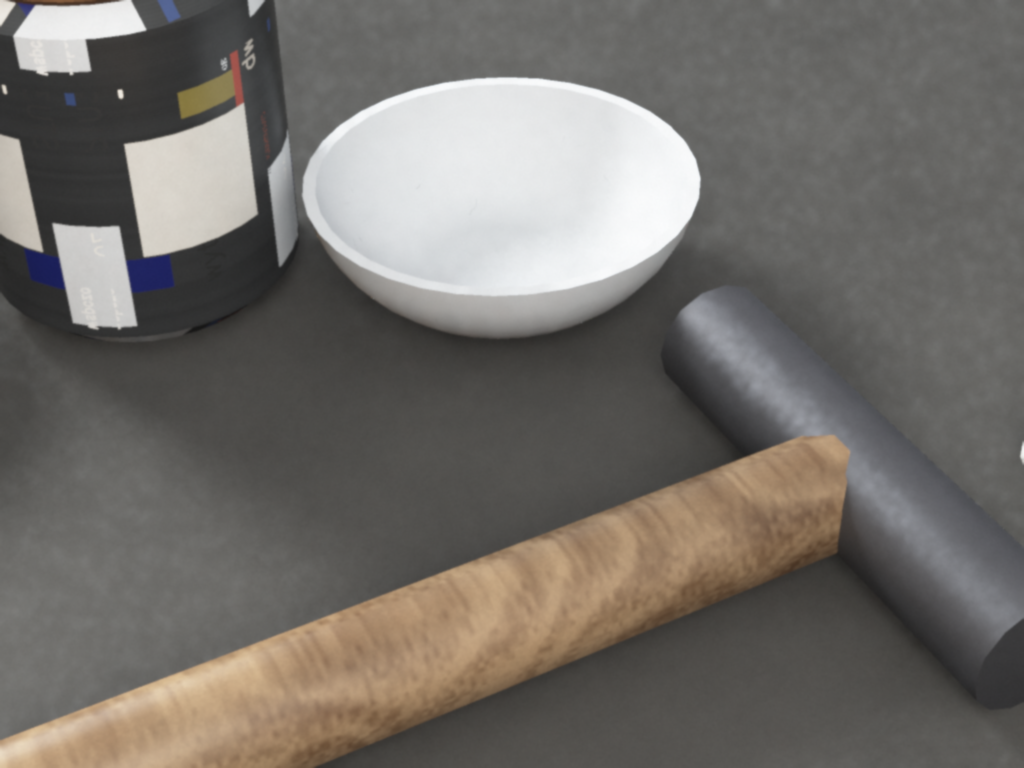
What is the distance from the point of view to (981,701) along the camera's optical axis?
0.344 meters

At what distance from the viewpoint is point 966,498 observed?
36.0 centimetres

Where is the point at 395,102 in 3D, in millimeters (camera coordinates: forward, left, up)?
(469, 29, 71)

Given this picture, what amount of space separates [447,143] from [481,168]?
0.011 metres

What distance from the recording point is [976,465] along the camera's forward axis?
1.325ft

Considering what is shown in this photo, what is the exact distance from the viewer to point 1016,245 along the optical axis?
0.468 meters

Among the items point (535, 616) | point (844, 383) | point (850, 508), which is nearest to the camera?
point (535, 616)

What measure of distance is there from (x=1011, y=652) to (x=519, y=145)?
0.654ft

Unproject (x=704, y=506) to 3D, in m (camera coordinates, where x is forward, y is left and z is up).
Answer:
(0.358, -0.037, -0.024)

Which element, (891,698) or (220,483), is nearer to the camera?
(891,698)

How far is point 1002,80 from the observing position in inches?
20.90

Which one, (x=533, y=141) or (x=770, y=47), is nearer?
(x=533, y=141)

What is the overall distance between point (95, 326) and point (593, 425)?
119 mm

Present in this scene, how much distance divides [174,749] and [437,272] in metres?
0.170

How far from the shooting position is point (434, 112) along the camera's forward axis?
474mm

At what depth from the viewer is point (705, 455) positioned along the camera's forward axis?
40.8 cm

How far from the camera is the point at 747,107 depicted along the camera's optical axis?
52.2 centimetres
